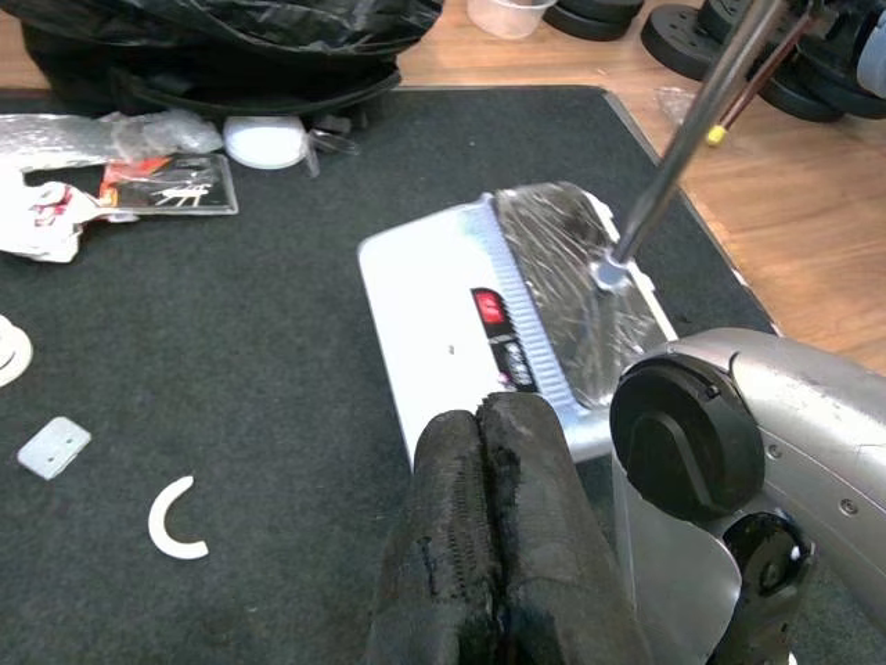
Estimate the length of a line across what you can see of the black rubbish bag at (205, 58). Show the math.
Actual size: about 40.9 cm
Edges: (33, 58), (395, 58)
Size in pixels = 395 - 33 = 362 px
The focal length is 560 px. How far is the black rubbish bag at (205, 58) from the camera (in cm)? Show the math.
Distance from the camera = focal length * actual size / size in pixels = 560 * 40.9 / 362 = 63.3 cm
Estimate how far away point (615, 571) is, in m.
0.065
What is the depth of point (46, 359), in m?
0.488
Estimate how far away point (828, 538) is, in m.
0.242
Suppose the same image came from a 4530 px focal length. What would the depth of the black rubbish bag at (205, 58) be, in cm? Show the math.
Distance from the camera = focal length * actual size / size in pixels = 4530 * 40.9 / 362 = 511.8 cm
